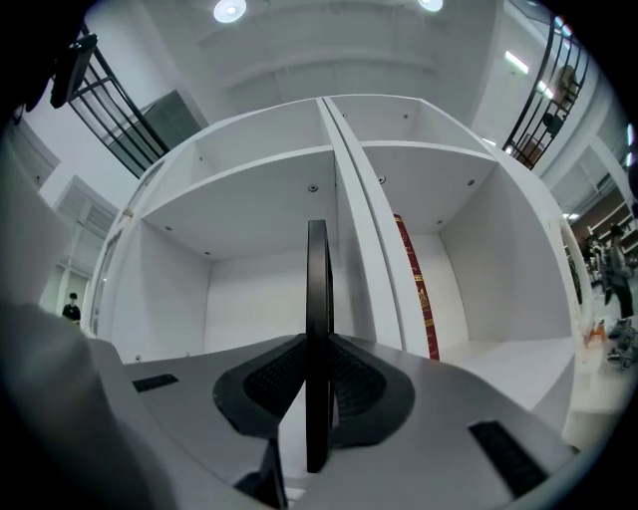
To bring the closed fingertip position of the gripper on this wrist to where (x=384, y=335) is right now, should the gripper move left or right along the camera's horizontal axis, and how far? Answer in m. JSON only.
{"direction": "right", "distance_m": 0.047}

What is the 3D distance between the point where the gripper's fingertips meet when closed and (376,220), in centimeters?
9.8

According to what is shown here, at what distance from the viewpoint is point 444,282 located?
0.991 feet

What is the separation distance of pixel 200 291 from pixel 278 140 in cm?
49.4

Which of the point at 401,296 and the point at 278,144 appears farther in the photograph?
the point at 278,144

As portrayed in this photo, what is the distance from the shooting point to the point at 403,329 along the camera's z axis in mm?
80

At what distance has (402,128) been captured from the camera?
0.341m

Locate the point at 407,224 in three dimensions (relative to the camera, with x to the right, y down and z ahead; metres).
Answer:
(0.200, -0.077, 0.307)

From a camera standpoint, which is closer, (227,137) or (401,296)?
(401,296)

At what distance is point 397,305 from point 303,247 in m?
0.310

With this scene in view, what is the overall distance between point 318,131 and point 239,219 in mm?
349

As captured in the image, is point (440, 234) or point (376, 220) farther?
point (440, 234)

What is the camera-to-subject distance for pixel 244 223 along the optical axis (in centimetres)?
27.2

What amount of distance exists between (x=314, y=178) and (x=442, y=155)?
189mm

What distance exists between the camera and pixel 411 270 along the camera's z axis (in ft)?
0.306

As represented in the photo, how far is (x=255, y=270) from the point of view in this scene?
38.0 cm

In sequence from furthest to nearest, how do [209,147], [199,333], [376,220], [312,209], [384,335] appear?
1. [209,147]
2. [199,333]
3. [312,209]
4. [376,220]
5. [384,335]

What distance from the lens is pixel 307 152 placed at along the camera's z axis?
16.3 cm

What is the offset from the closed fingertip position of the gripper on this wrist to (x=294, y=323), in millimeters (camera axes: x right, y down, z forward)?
(-47, 91, 211)

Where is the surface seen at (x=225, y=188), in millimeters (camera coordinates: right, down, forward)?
(-138, -104, 192)

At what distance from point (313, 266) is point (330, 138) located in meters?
0.177

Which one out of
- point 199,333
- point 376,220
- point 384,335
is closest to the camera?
point 384,335

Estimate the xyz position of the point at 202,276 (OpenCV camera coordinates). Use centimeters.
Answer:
(-33.0, 5.1, 36.5)

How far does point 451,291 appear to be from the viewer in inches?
11.45

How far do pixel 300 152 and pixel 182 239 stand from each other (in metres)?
0.334

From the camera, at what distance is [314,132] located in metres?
0.368

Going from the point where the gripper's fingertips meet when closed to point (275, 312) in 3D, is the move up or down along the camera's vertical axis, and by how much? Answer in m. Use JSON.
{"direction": "down", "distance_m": 0.072}
